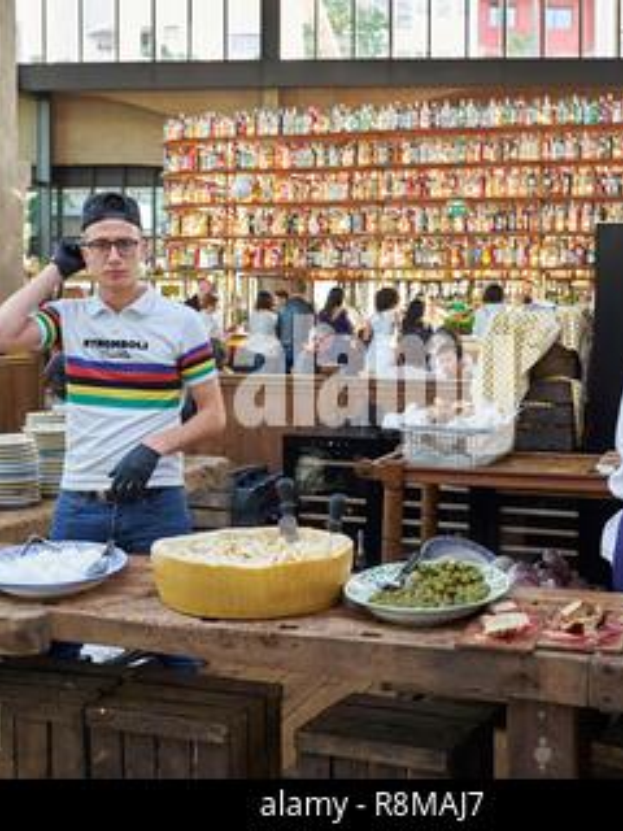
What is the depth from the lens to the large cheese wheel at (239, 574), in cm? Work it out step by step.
Edge pixels: (151, 573), (351, 573)
Actual size parallel to the image plane ~ 37.4 cm
Apparent size = 351 - 151 = 200 px
Focal length ~ 1220 px
Depth = focal length * actual size / apparent size = 1220 * 37.4 / 200 = 228.1 cm
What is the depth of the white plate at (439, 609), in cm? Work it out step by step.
Edge pixels: (343, 598), (514, 582)
Actual size parallel to the image plane ~ 32.2 cm
Apparent size = sqrt((514 - 343)**2 + (598 - 582)**2) = 172 px
Depth = focal length * actual size / apparent size = 1220 * 32.2 / 172 = 228.4 cm
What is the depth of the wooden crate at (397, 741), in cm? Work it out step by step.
Edge pixels: (295, 735), (494, 735)
Actual size parallel to the image plane ~ 36.5 cm
Apparent size = 494 - 295 = 199 px
Depth = focal length * actual size / apparent size = 1220 * 36.5 / 199 = 223.8 cm
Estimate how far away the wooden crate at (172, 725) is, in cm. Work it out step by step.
Edge pixels: (85, 725), (281, 725)
Actual size parallel to the image plane ~ 37.4 cm
Apparent size = 281 - 85 = 196 px
Depth = focal length * actual size / apparent size = 1220 * 37.4 / 196 = 232.8 cm
